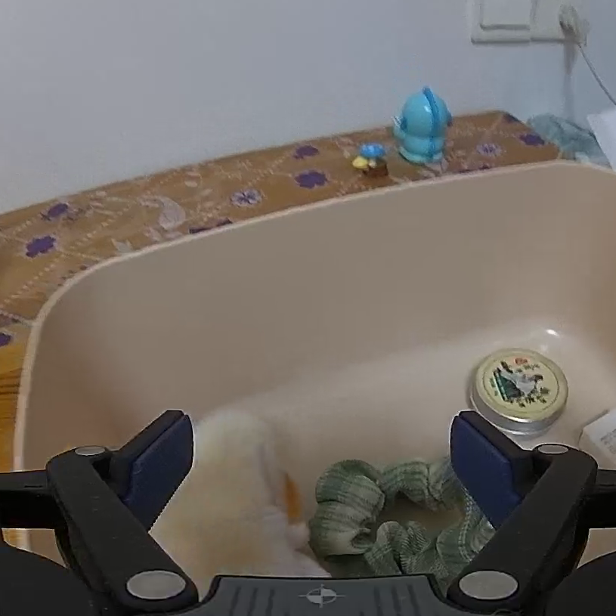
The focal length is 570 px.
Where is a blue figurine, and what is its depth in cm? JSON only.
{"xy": [422, 124], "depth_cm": 50.1}
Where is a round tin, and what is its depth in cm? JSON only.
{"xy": [519, 390], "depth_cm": 28.6}
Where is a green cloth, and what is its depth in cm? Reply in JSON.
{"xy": [355, 492], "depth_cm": 24.2}
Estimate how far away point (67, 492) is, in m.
0.082
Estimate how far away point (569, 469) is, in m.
0.091
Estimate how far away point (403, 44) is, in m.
0.547
